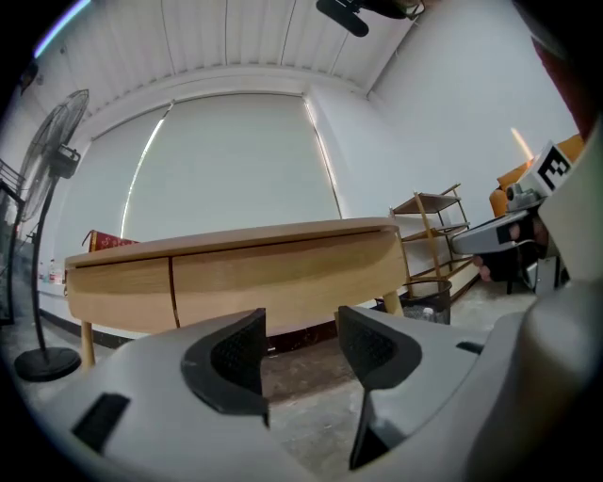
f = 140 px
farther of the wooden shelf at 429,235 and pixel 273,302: The wooden shelf at 429,235
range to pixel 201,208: 0.865 metres
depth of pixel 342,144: 1.048 metres
